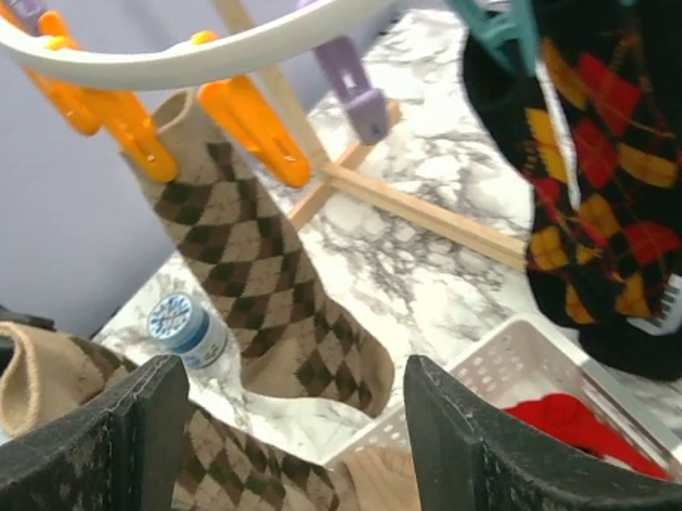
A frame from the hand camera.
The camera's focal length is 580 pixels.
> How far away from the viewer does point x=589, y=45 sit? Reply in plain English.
The range from the camera to point x=589, y=45 is 27.8 cm.
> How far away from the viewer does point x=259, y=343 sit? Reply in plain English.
The range from the camera to point x=259, y=343 is 35.5 cm.
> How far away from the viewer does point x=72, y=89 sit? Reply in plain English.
The range from the camera to point x=72, y=89 is 24.5 cm.
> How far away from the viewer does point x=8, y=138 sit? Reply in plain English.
The range from the camera to point x=8, y=138 is 67.4 cm.
